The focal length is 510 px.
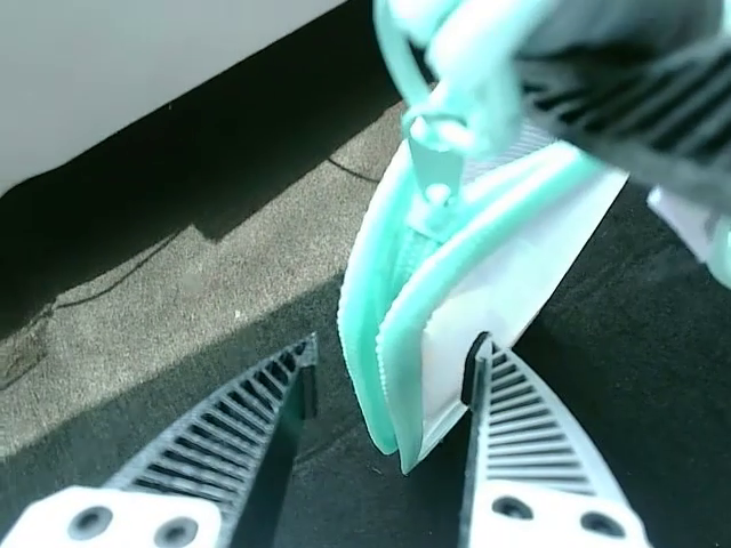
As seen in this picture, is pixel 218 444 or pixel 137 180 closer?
pixel 218 444

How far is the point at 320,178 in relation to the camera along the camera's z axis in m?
0.375

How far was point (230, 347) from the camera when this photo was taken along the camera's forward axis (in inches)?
13.69

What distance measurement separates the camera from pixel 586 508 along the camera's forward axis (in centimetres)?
7.8

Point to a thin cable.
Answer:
(107, 290)

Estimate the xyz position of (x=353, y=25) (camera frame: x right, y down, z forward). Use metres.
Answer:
(-0.010, -0.198, 0.412)

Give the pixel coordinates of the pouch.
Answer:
[504, 256]

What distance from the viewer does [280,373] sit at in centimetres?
12.0

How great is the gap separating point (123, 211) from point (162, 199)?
0.113 ft

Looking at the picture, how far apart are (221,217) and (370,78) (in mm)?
155

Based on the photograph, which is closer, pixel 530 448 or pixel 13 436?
pixel 530 448

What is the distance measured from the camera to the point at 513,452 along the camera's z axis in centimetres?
9.4

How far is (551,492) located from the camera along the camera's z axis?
0.272 ft

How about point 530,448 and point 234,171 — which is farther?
point 234,171

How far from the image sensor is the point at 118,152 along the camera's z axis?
1.416 ft

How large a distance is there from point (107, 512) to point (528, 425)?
0.071 metres

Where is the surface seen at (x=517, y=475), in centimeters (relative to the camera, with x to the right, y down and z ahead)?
(2.6, 3.5, 9.1)

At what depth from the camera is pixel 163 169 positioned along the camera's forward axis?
0.416 meters

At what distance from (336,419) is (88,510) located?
240 mm
